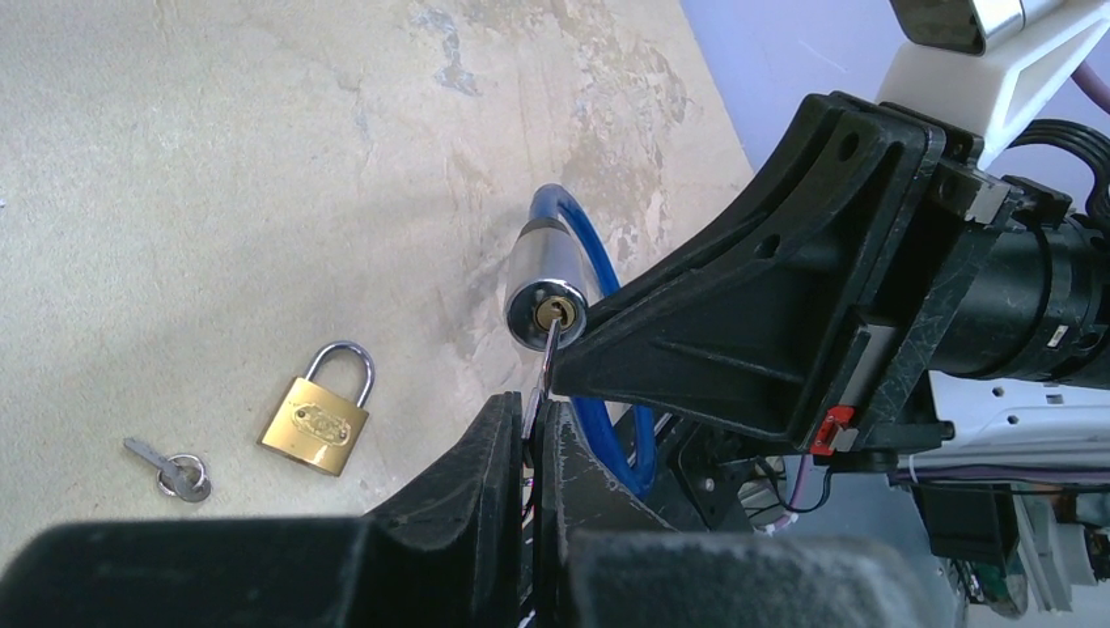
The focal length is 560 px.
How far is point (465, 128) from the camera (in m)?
0.346
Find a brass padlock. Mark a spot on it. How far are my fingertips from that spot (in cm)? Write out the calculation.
Where the fingertips would meet: at (533, 411), depth ~ 14.8 cm
Brass padlock: at (310, 435), depth ~ 23.6 cm
Forward = object depth - fingertip depth = 23.6 - 14.8 = 8.8 cm
Right of the fingertips ~ -9.9 cm
Down from the fingertips ~ 2.5 cm
Straight-line distance = sqrt(forward**2 + right**2 + down**2) = sqrt(8.8**2 + (-9.9)**2 + 2.5**2) = 13.5 cm
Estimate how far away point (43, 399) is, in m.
0.190
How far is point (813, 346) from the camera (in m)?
0.165
